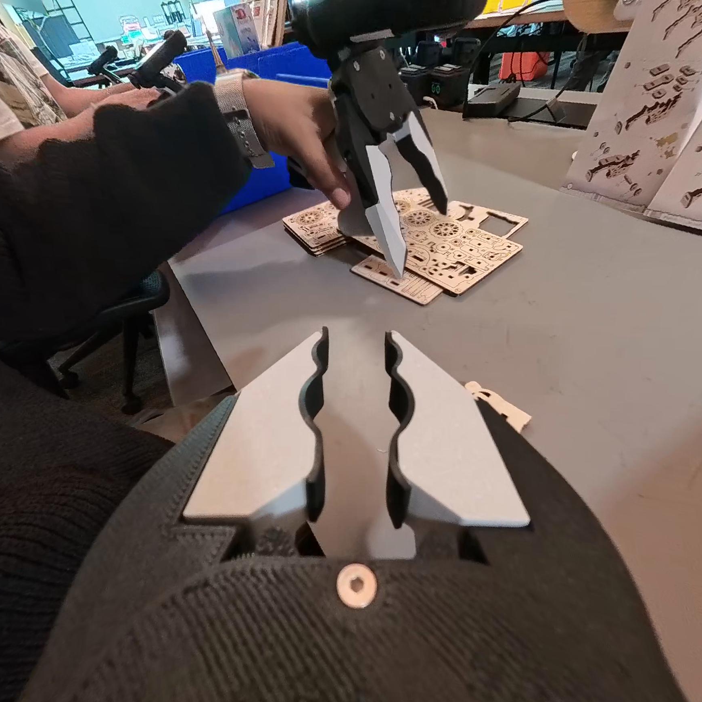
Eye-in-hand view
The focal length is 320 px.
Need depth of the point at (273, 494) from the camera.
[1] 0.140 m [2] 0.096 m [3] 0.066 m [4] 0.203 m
3
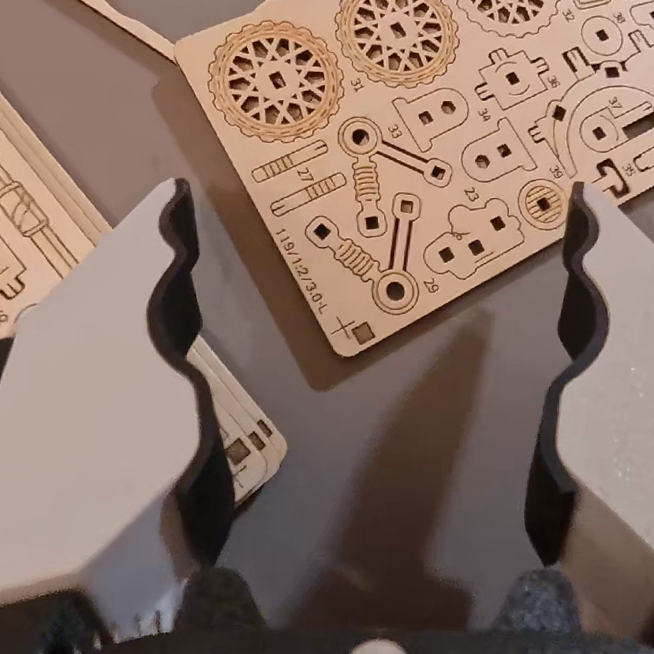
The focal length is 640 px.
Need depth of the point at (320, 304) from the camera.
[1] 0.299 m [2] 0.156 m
2
